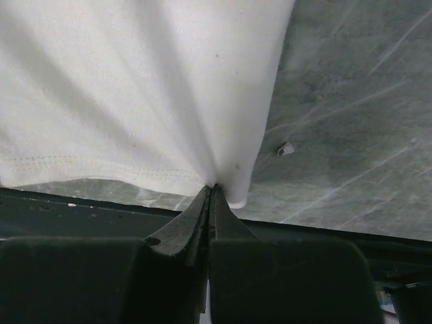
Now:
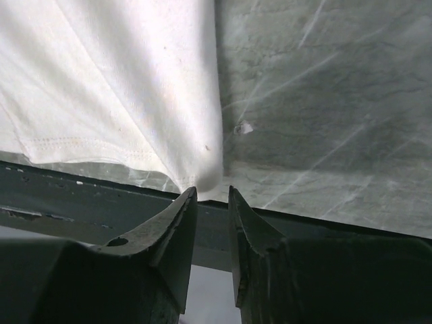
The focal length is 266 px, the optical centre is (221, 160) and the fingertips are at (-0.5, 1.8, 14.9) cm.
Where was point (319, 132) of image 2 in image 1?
[361, 154]
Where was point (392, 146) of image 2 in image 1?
[426, 166]
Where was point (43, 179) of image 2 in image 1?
[23, 202]
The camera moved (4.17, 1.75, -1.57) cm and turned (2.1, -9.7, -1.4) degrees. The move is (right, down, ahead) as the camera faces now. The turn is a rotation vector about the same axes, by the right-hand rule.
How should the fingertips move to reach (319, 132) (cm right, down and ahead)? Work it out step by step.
Match in image 1: (361, 154)
Lens distortion: small
Corrected for the turn = (361, 154) rotated by (-2.1, 9.7, 1.4) degrees = (425, 168)
Parallax in x = 425 − 319 = 106 px
Pixels from centre = 425 − 221 = 204 px
Depth = (focal length × move right − pixels from centre × move ahead) / parallax = (266 × 4.17 − 204 × (-1.57)) / 106 = (1109.22 − (-320.28)) / 106 = 1429.5 / 106 = 13.5 cm
Right of the camera = (x − centre x) × depth / focal length = (319 − 221) × 13.5 / 266 = 5.0 cm
Down from the camera = (y − centre y) × depth / focal length = (132 − 160) × 13.5 / 266 = -1.4 cm
From the fingertips = (right, down, depth) − fingertips = (5.0, -1.4, 13.5) − (-0.5, 1.8, 14.9) = (5.5, -3.2, -1.4) cm
Would the fingertips close on that exact spot? no
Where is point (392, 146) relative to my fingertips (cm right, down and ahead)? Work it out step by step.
Match in image 1: (426, 166)
Lens distortion: small
Corrected for the turn = (426, 166) rotated by (-2.1, 9.7, 1.4) degrees = (510, 184)
Parallax in x = 510 − 392 = 118 px
Pixels from centre = 510 − 221 = 289 px
Depth = (focal length × move right − pixels from centre × move ahead) / parallax = (266 × 4.17 − 289 × (-1.57)) / 118 = (1109.22 − (-453.73)) / 118 = 1562.95 / 118 = 13.2 cm
Right of the camera = (x − centre x) × depth / focal length = (392 − 221) × 13.2 / 266 = 8.5 cm
Down from the camera = (y − centre y) × depth / focal length = (146 − 160) × 13.2 / 266 = -0.7 cm
From the fingertips = (right, down, depth) − fingertips = (8.5, -0.7, 13.2) − (-0.5, 1.8, 14.9) = (9.0, -2.5, -1.7) cm
Would the fingertips close on that exact spot? no
